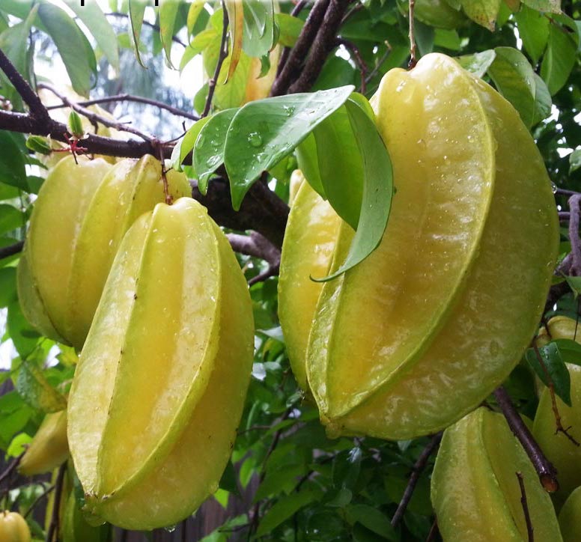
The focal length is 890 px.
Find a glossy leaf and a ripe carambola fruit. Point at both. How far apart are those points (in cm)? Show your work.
Glossy leaf: pixel (370, 190), depth: about 23.7 cm
Ripe carambola fruit: pixel (436, 263), depth: about 25.2 cm
Offset across the image: about 2.8 cm
Depth offset = 25.2 - 23.7 = 1.5 cm
Distance = sqrt(offset across the image^2 + depth offset^2) = sqrt(2.8^2 + 1.5^2) = 3.2 cm
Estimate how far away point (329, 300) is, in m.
0.256
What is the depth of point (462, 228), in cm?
25.1
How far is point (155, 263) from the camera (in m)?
0.289
